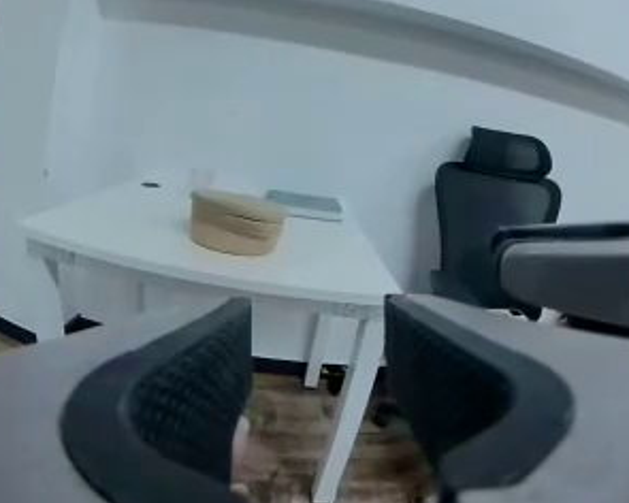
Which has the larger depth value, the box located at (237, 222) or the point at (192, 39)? point at (192, 39)
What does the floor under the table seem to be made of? It seems to be made of wood or wood-look planks.
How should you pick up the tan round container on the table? Grip its sides gently, keeping it level.
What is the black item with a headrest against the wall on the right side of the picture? It is an office chair.
